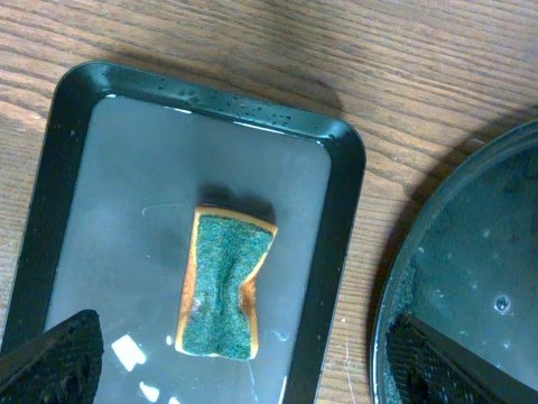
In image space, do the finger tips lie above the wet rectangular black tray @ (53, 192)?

No.

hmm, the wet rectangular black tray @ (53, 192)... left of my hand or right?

Left.

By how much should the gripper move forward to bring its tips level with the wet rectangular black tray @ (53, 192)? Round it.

Around 5 in.

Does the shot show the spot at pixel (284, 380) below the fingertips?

Yes.

